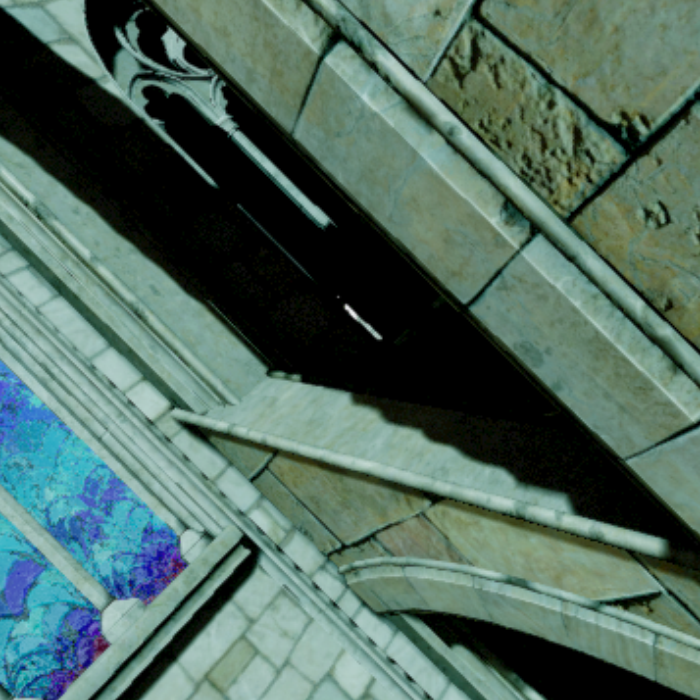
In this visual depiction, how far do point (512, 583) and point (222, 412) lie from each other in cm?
257

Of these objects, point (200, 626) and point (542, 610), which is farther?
point (200, 626)

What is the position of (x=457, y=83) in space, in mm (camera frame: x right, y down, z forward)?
(356, -870, 1986)

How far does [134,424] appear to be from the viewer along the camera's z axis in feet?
17.3

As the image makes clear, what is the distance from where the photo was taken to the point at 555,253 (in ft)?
6.85

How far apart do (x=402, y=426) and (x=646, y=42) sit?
9.38 feet

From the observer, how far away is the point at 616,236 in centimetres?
194

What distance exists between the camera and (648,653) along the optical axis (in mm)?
3193

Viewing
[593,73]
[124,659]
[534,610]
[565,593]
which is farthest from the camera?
[124,659]

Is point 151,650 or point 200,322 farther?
point 200,322

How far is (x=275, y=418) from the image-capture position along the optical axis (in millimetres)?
4714

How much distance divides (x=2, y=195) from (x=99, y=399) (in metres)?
1.82

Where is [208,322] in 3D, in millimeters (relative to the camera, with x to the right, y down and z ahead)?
(-1145, -240, 5327)

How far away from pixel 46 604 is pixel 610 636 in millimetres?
11117

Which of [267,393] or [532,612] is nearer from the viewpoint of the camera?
[532,612]

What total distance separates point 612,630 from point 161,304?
3.98m

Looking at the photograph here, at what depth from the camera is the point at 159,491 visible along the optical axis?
17.6 feet

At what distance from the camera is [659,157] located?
1.72 metres

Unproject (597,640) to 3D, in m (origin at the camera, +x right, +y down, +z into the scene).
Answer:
(1.38, 1.60, 3.42)

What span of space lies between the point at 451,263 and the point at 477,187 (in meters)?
0.33

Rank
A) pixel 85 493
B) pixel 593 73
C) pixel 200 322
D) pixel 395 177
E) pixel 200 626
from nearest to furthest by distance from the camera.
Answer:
1. pixel 593 73
2. pixel 395 177
3. pixel 200 626
4. pixel 200 322
5. pixel 85 493

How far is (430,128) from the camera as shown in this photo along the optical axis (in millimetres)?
2120

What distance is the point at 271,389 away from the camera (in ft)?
16.8
